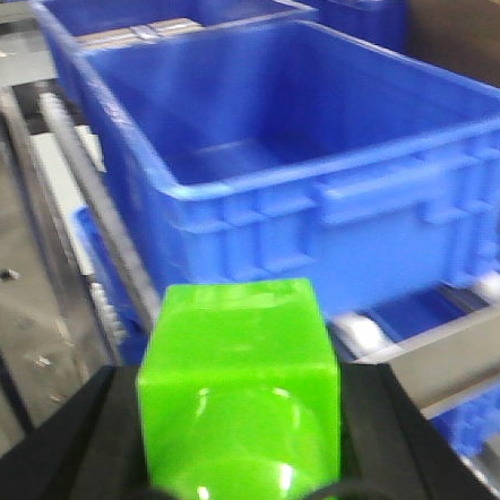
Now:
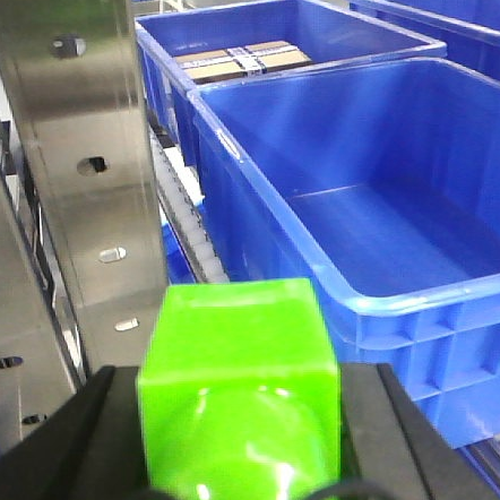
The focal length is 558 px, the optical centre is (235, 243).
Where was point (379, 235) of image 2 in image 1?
hidden
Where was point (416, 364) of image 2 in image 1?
[241, 248]
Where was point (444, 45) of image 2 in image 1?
[313, 10]
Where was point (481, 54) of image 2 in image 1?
[352, 19]
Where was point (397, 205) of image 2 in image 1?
[279, 154]
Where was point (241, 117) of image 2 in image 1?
[128, 77]
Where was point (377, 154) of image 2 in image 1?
[261, 110]
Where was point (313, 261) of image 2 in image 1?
[150, 168]
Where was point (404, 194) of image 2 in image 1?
[286, 144]
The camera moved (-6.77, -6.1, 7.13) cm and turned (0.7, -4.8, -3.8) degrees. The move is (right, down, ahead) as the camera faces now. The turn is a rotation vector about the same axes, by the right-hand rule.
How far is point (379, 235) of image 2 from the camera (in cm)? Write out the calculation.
Match in image 1: hidden, so can't triangulate
Estimated depth ~ 64.1 cm
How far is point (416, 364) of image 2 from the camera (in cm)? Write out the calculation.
Match in image 1: (241, 248)
Lens distortion: small
Without the rotation = (241, 248) rotated by (-0.7, 4.8, 3.8) degrees = (287, 257)
Disparity in x = 287 - 416 = -129 px
Pixels from centre = 287 - 235 = 52 px
Depth = (focal length * move right - pixels from centre * move ahead) / disparity = (558 * (-6.77) - 52 * 7.13) / (-129) = (-3777.66 - 370.76) / (-129) = -4148.42 / (-129) = 32.2 cm
